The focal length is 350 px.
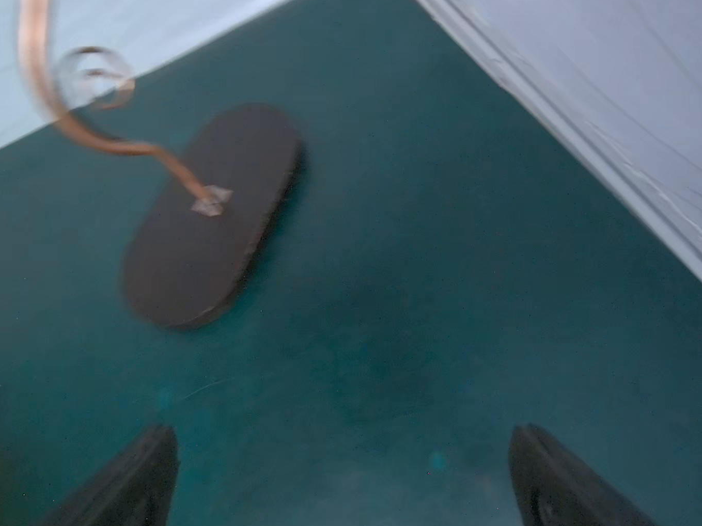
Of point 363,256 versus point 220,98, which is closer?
point 363,256

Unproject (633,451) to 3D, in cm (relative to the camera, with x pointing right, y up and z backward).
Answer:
(17.4, -10.9, -23.2)

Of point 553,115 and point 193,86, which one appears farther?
point 193,86

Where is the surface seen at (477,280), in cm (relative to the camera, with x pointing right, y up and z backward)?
(9.8, -1.2, -28.2)

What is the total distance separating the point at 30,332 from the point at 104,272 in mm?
81

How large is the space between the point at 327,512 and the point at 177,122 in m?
0.397

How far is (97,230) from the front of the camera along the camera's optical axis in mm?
343

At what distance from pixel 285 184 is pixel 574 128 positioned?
26.4 cm

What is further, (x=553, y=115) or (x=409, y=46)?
(x=409, y=46)

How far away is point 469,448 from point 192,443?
19.8cm

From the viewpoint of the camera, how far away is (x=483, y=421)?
244 mm

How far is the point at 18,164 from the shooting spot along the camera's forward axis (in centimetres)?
40.0

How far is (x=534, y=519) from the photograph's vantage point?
0.294ft

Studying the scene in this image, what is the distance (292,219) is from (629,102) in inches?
11.30

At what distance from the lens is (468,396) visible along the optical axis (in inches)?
9.88

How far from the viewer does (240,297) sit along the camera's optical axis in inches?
11.62

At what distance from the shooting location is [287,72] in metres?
0.401

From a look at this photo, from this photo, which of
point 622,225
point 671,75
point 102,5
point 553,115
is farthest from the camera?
point 102,5

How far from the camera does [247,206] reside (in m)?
0.306

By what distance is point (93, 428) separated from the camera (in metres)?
0.267

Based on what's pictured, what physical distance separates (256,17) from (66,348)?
43.4cm

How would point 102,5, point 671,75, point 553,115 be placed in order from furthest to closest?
point 102,5, point 553,115, point 671,75

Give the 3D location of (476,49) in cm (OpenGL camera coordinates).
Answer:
(13.2, 21.4, -37.6)
